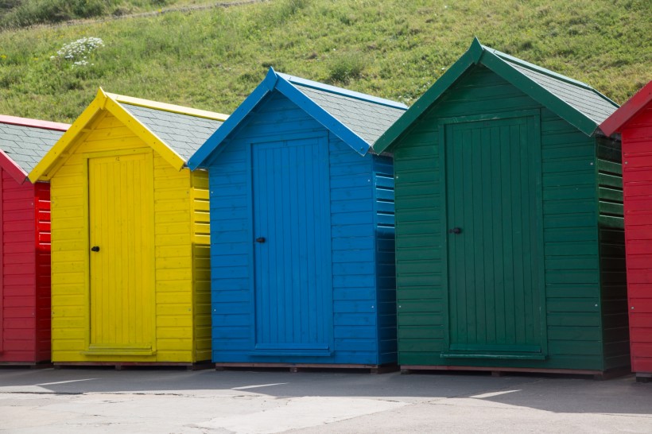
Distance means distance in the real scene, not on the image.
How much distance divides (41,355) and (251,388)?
432 centimetres

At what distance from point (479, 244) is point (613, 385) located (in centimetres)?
195

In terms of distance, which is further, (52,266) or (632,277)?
(52,266)

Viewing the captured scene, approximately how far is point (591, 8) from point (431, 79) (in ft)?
22.8

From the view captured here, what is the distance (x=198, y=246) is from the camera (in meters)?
11.7

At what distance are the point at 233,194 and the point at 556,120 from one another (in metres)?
3.83

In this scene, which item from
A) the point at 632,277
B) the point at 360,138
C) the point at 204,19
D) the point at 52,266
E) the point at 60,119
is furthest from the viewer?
the point at 204,19

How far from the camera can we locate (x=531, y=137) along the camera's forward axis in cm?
966

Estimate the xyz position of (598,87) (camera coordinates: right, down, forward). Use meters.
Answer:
(7.11, -3.38, 25.83)

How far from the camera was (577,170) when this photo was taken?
30.7 ft

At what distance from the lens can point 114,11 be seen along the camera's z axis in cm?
4731

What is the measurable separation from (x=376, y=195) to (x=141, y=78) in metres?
27.6

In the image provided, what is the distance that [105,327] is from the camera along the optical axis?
12.0 meters

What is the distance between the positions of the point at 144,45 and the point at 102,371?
2959 cm

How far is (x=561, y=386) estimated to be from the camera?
345 inches

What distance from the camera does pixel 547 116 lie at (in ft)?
31.4

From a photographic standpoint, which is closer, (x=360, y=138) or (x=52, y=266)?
(x=360, y=138)

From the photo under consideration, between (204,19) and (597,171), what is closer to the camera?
(597,171)

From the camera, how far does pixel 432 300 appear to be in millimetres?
10125

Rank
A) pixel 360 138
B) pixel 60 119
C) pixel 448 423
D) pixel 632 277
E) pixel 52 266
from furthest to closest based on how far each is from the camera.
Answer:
pixel 60 119 → pixel 52 266 → pixel 360 138 → pixel 632 277 → pixel 448 423

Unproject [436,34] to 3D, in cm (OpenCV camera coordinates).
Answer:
(389, -644, 3491)

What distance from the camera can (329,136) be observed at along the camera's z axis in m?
10.8

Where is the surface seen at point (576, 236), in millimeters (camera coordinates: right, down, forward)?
(2365, 184, 9352)
